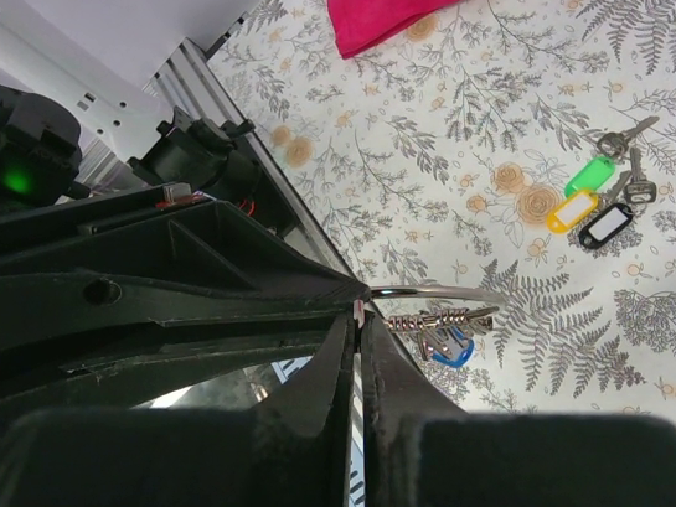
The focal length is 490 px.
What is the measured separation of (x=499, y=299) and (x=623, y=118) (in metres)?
0.196

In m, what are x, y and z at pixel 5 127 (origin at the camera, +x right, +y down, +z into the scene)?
(-0.164, -0.062, 0.247)

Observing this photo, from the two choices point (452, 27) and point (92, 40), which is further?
point (92, 40)

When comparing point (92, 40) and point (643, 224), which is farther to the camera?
point (92, 40)

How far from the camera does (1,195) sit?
0.248 meters

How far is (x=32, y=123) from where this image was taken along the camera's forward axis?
10.21 inches

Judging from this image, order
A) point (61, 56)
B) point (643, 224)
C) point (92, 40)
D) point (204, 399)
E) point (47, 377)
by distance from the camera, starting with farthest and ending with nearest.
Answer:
1. point (92, 40)
2. point (204, 399)
3. point (61, 56)
4. point (643, 224)
5. point (47, 377)

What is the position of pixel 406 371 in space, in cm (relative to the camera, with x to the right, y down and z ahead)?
(1.4, 2.3, 9.6)

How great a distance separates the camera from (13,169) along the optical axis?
247mm

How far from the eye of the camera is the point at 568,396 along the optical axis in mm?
385

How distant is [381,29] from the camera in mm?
559

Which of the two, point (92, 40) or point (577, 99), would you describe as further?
point (92, 40)

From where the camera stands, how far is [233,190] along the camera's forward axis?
1.860ft

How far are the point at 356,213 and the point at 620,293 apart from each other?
269mm

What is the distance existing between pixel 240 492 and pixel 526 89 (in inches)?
20.16

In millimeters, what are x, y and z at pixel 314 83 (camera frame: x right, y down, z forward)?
(-29, -212, 611)

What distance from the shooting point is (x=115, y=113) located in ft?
1.483

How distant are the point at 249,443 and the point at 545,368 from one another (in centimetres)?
41.7

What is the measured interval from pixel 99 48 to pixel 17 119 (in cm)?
55.2

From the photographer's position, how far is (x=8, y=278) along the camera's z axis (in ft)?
0.437

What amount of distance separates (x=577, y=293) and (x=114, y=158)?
2.309 feet

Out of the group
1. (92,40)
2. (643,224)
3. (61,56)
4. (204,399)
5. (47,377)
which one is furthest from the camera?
(92,40)

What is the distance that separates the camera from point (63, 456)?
33mm
